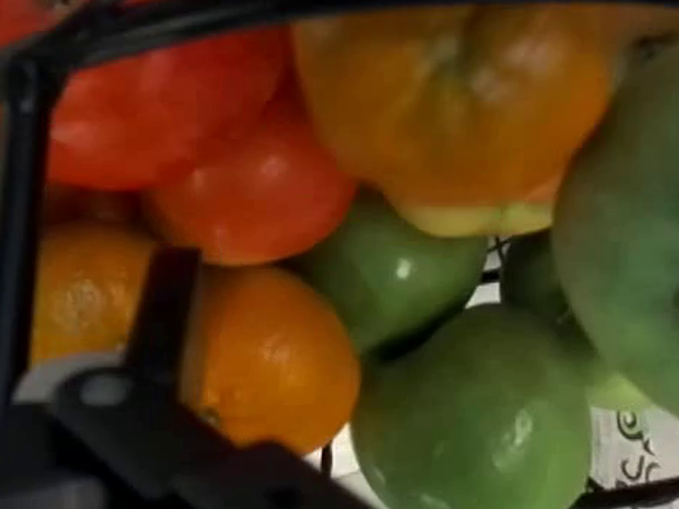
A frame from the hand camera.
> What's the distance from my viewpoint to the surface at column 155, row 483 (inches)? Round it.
approx. 4 inches
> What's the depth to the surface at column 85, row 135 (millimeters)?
approx. 198 millimeters
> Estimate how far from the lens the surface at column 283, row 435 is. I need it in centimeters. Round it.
approx. 28 centimeters
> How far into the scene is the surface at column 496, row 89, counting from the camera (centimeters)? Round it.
approx. 16 centimeters
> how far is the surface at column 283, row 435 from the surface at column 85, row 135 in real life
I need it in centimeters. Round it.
approx. 11 centimeters
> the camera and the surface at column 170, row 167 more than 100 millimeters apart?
yes
